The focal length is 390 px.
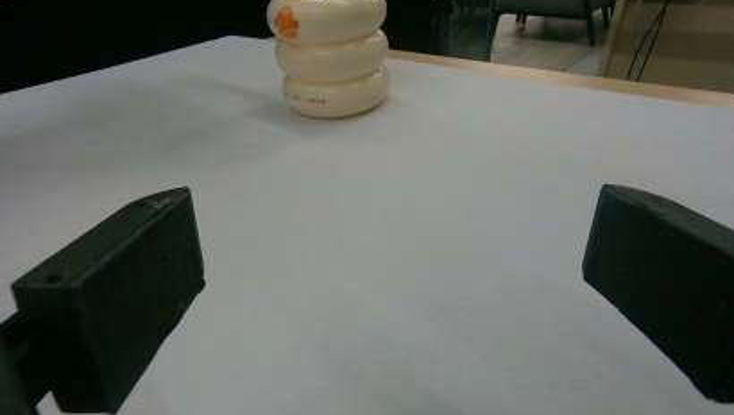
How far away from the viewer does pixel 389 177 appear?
10.42 inches

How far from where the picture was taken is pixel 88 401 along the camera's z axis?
0.198 ft

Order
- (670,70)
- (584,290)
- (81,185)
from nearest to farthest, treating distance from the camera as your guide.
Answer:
(584,290) < (81,185) < (670,70)

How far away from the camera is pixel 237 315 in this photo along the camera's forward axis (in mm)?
178

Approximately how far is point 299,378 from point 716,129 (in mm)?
329

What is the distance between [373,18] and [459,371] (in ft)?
0.91

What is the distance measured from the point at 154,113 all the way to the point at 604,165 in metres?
0.41

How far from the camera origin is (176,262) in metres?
0.08

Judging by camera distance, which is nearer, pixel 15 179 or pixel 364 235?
pixel 364 235

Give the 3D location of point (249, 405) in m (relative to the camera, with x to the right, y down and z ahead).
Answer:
(-0.043, 0.073, 0.143)

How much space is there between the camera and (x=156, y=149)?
0.33 m

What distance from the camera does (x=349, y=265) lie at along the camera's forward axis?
0.653 ft

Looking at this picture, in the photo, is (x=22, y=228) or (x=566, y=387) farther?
(x=22, y=228)

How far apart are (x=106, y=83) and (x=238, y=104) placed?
23.7cm

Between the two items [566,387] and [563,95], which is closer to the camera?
[566,387]

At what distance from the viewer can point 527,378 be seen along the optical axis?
0.468 feet

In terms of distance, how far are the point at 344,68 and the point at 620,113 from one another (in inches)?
9.00

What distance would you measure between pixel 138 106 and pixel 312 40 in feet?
0.77

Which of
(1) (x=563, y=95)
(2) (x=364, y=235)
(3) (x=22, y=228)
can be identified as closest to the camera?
(2) (x=364, y=235)

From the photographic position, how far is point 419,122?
33.5 centimetres

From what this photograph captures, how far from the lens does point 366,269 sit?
196 mm

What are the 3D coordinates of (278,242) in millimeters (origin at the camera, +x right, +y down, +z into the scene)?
(-50, 20, 219)

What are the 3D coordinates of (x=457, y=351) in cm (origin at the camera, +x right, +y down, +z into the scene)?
(3.6, 5.7, 15.4)
